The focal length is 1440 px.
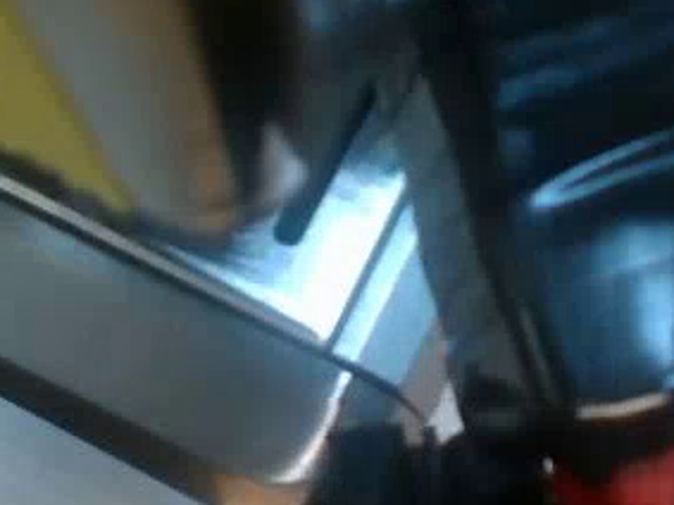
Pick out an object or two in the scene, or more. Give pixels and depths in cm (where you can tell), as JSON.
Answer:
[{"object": "holder", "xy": [658, 170]}, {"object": "metal ledge", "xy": [15, 289], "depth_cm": 22.5}]

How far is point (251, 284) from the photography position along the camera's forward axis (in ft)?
0.74

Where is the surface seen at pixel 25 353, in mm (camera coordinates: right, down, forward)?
(-48, 16, 225)

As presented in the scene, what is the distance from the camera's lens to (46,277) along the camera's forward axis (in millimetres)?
225

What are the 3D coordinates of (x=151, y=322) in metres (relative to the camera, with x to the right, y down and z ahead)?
(-0.029, 0.011, 0.225)

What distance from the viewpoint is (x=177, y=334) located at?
225 mm

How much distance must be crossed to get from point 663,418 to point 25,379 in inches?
6.02

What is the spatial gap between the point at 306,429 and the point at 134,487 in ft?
0.09

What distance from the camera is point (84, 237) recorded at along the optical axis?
22.5cm

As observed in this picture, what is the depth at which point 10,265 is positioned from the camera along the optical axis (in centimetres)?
22.5

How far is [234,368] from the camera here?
0.23 meters

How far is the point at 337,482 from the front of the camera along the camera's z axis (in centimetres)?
10.5

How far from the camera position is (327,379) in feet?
0.74
